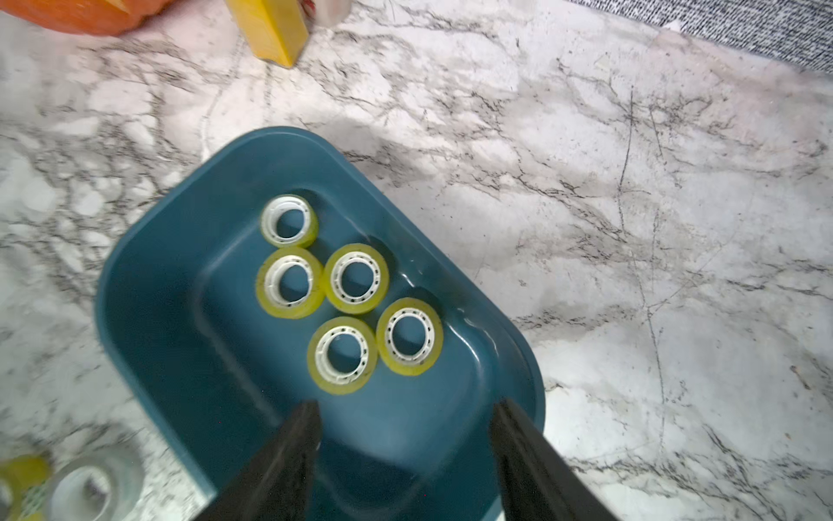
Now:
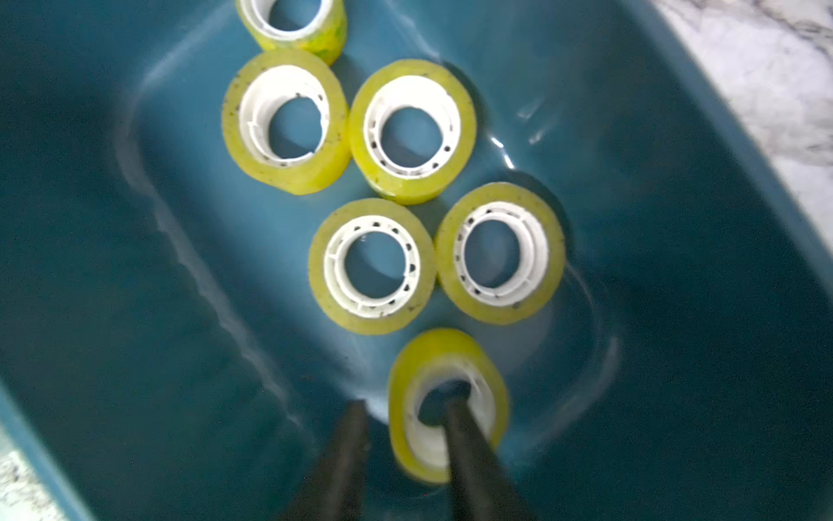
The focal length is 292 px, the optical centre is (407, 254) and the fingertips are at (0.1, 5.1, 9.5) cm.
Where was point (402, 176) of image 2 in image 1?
[354, 302]
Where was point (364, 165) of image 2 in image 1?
[332, 299]
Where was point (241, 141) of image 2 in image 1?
[265, 296]
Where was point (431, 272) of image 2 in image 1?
[374, 352]
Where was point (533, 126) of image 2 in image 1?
[417, 266]
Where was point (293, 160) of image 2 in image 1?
[294, 302]
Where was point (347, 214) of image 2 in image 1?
[326, 327]
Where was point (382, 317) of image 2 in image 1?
[350, 382]
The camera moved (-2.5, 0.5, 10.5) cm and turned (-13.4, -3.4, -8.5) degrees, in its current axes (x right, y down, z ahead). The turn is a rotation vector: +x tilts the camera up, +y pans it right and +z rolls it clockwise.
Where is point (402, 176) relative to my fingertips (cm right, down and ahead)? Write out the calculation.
In image 1: (354, 302)
Lens distortion: small, but non-square pixels can throw off triangulation
Estimated depth ≈ 11.2 cm
Right of the camera ≈ -0.2 cm
Down from the camera ≈ -2.8 cm
From the fingertips = (right, down, depth) - fingertips = (-0.2, -2.8, 11.2) - (0.1, 5.1, 9.5) = (-0.3, -7.9, 1.7) cm
Would the fingertips close on that exact spot? no
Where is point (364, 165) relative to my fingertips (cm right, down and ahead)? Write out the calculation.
In image 1: (332, 299)
Lens distortion: small, but non-square pixels can throw off triangulation
Estimated depth ≈ 11.1 cm
Right of the camera ≈ -1.6 cm
Down from the camera ≈ -3.2 cm
From the fingertips = (right, down, depth) - fingertips = (-1.6, -3.2, 11.1) - (0.1, 5.1, 9.5) = (-1.7, -8.3, 1.6) cm
Would the fingertips close on that exact spot? no
